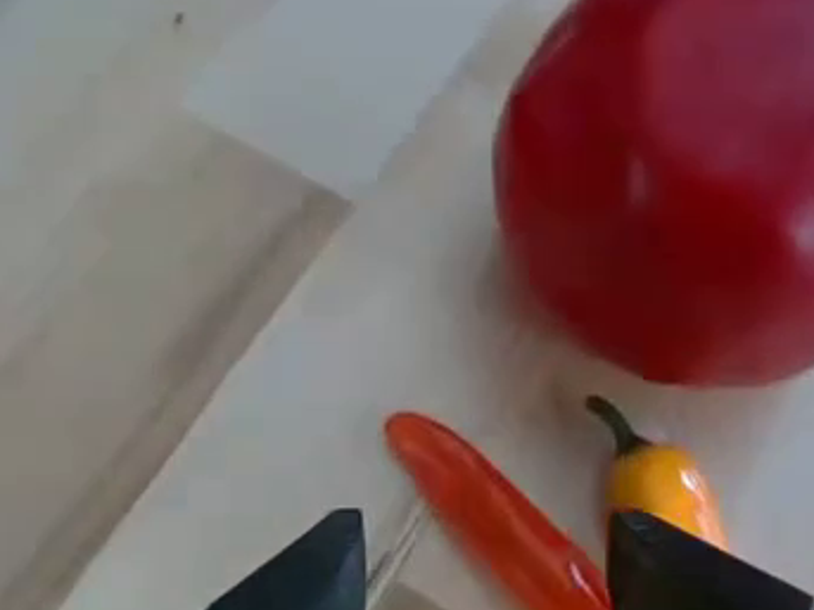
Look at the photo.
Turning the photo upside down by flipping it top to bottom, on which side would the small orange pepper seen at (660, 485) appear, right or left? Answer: right
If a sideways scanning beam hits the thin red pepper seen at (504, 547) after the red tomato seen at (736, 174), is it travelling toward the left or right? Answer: left
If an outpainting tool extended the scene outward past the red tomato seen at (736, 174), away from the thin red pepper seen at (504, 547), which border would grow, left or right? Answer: right
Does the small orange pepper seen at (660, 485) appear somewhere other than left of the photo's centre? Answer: yes
